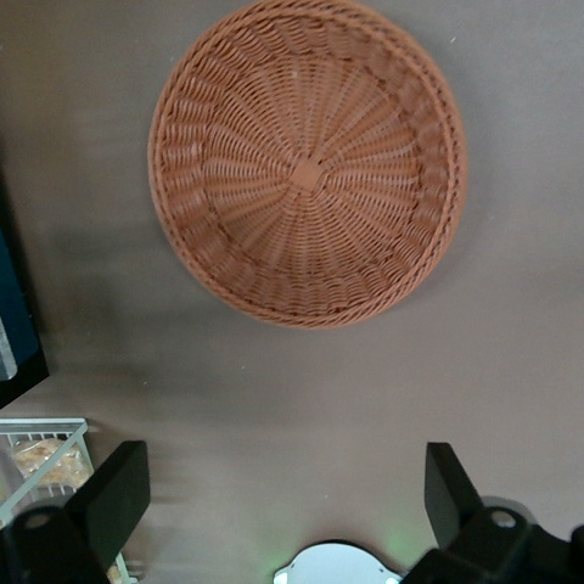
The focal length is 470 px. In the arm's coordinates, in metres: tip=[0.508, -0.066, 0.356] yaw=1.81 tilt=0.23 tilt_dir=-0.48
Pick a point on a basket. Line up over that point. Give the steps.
Basket: pixel (307, 142)
Going straight down, the gripper lands at: (361, 240)
Error right in the picture: about -0.053 m
Error up in the picture: about 0.095 m
Picture right, in the arm's axes = (cos(yaw), sin(yaw)) = (cos(1.81), sin(1.81)) = (-0.237, 0.972)
Picture up, in the arm's axes = (-sin(yaw), cos(yaw)) = (-0.972, -0.237)
Move = error right * picture right + error up * picture up = -0.053 * (-0.237, 0.972) + 0.095 * (-0.972, -0.237) = (-0.080, -0.074) m
Target = tip + move = (0.508, -0.066) + (-0.080, -0.074) = (0.428, -0.140) m
Distance to move = sqrt((-0.080)^2 + (-0.074)^2) = 0.109 m
Lined up to begin with (within 0.02 m)? 0.109 >= 0.02, so no
